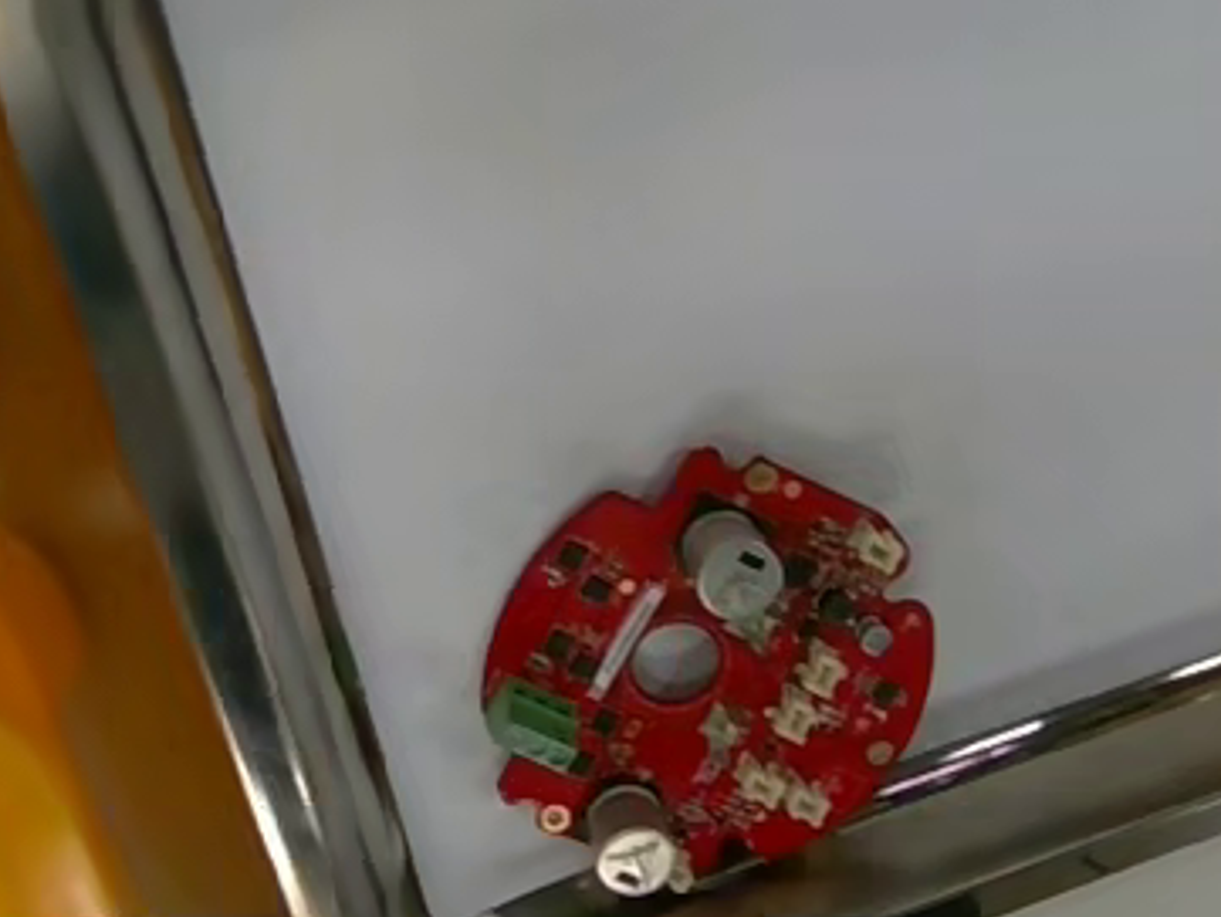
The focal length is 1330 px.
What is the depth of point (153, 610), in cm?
24.7
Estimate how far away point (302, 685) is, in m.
0.24
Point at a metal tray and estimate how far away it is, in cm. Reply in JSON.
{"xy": [157, 309], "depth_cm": 20.1}
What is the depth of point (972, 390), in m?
0.27
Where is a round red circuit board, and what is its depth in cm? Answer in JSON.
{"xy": [711, 712], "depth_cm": 27.0}
